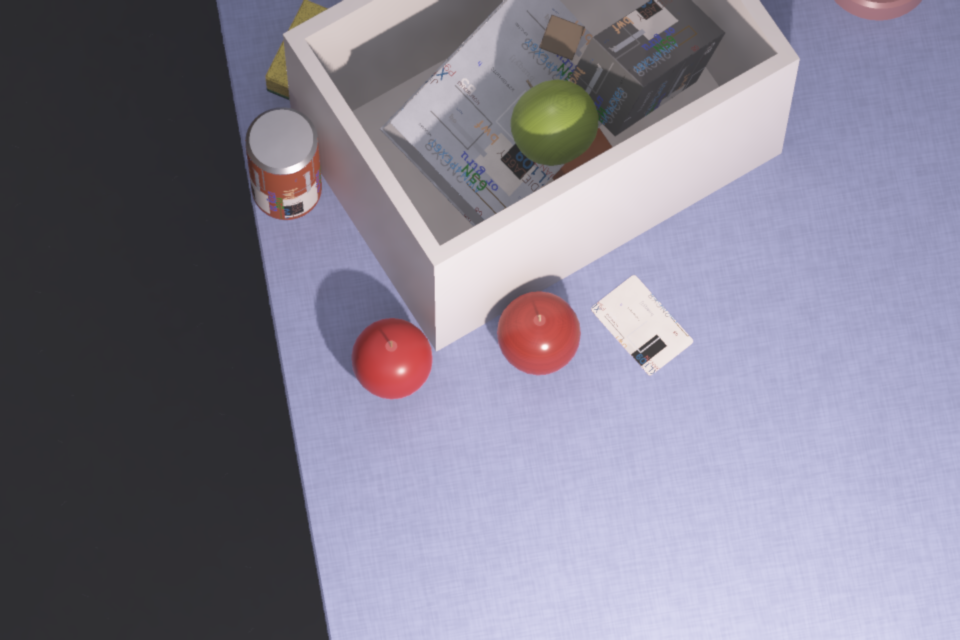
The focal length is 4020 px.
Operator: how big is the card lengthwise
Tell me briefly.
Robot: Measured end to end, the card is approximately 0.08 metres.
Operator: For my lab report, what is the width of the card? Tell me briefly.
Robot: Side to side, the width of the card is about 0.05 metres.
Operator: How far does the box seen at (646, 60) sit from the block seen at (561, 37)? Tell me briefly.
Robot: From the block seen at (561, 37) to the box seen at (646, 60) it is 0.08 metres.
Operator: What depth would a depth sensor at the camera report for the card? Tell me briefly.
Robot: Along the camera's viewing axis, the card is 3.72 metres out.
